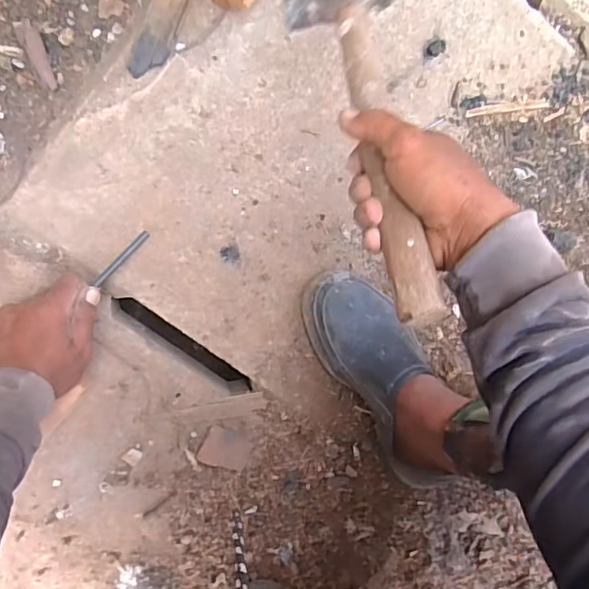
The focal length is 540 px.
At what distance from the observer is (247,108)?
61.2cm

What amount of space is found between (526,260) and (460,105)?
393mm

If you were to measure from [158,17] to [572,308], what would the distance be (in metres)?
0.505

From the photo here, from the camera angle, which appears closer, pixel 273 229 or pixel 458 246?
pixel 458 246

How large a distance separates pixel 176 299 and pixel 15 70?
0.302 meters

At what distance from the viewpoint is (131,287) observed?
613mm

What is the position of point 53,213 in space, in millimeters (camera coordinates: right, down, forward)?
(-263, -89, 591)

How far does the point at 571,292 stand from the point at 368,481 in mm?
420

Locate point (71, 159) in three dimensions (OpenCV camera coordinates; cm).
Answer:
(-24.2, -14.7, 58.9)

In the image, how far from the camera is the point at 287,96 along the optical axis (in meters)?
0.618

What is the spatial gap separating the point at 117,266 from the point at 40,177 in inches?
5.03

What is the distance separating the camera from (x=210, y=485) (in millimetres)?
649

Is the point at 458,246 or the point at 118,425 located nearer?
the point at 458,246

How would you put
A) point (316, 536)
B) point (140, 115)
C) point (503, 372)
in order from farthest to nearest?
point (316, 536), point (140, 115), point (503, 372)

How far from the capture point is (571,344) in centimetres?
30.9

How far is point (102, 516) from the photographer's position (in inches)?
24.72

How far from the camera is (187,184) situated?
2.005 ft

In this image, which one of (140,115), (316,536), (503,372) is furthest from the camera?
(316,536)

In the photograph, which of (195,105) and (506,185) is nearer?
(195,105)

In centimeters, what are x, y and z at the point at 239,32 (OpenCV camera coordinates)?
(-6.1, -29.3, 60.4)

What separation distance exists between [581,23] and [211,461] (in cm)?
71.0

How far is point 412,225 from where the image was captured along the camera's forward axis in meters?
0.375

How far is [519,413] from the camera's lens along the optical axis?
1.069 feet
